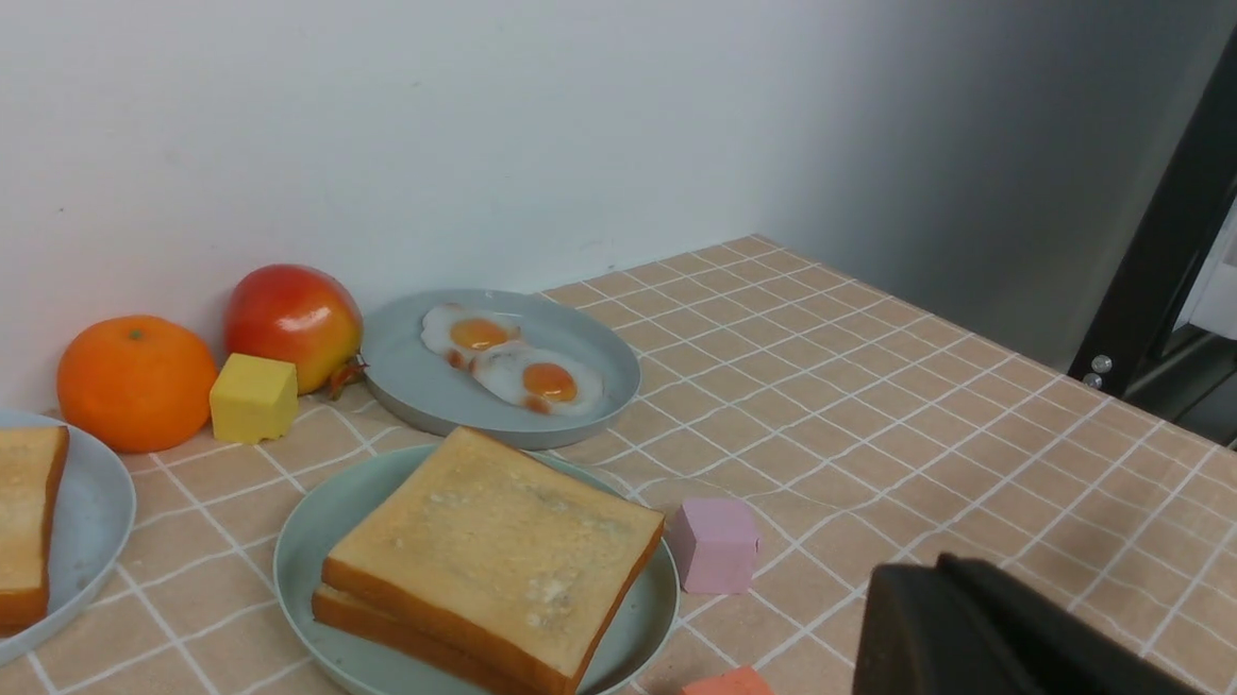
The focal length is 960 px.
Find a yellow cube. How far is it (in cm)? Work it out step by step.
Position in the image: (255, 384)
Opposite edges: (253, 356), (253, 443)
Span in the image = 443 - 356 = 87 px
Actual span ≈ 4.7 cm
Distance = focal length · actual span / span in the image = 960 · 4.7 / 87 = 51.9 cm
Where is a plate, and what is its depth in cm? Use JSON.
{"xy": [393, 681], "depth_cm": 39.3}
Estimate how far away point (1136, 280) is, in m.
0.78
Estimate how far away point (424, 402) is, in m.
0.58
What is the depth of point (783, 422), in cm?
64.1
